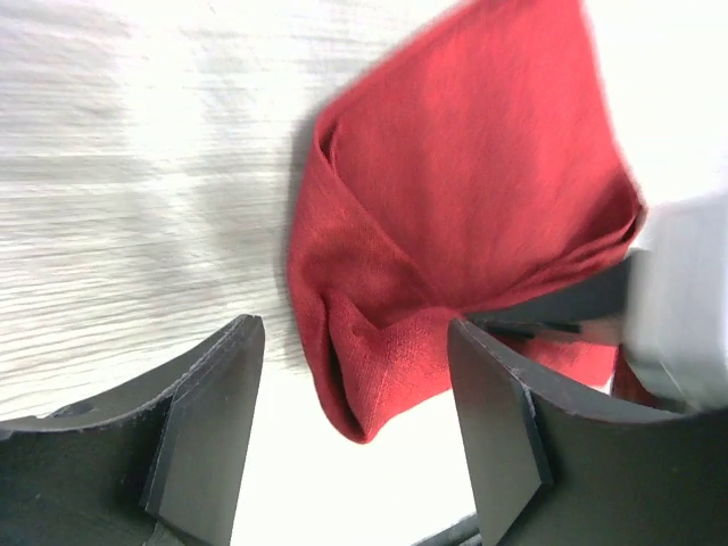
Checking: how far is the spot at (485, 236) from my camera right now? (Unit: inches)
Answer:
9.9 inches.
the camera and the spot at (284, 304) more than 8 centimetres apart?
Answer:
Yes.
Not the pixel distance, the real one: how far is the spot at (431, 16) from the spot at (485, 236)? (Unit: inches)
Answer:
4.5 inches.
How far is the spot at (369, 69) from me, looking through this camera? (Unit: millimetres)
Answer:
198 millimetres.
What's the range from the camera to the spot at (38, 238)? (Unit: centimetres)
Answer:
14.8 centimetres.
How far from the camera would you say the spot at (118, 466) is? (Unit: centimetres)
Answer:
6.1 centimetres.
